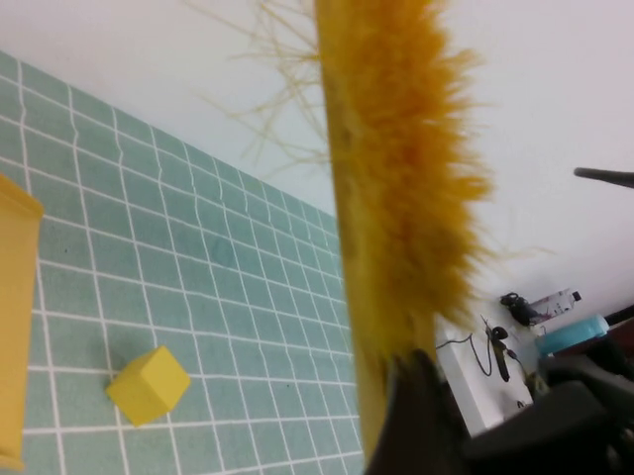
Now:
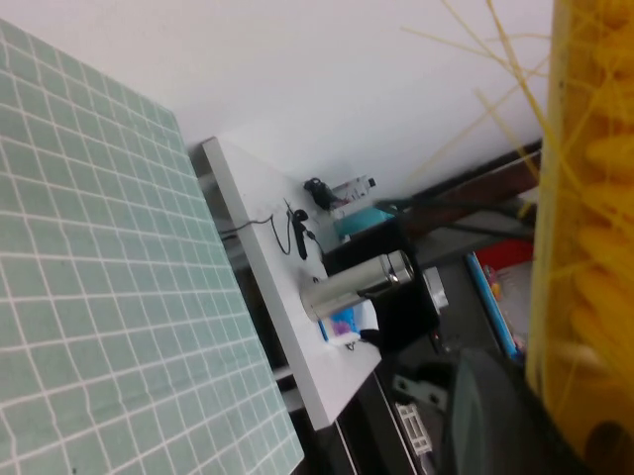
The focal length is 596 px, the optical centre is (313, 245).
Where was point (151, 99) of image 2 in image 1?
hidden
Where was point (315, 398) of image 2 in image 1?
out of view
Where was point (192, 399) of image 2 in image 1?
out of view
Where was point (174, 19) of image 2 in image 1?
hidden
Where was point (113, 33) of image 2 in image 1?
hidden
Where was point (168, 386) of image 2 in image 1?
out of view
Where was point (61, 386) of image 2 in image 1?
out of view
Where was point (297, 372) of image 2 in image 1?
out of view
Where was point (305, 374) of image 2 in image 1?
out of view
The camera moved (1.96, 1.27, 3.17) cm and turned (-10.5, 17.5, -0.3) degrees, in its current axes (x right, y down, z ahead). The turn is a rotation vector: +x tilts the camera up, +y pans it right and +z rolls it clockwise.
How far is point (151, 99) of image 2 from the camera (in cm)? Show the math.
In image 1: hidden, so can't triangulate
Depth by eye ≈ 97.8 cm
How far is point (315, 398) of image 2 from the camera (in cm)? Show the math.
In image 1: out of view, so can't triangulate
Depth by eye ≈ 100.6 cm
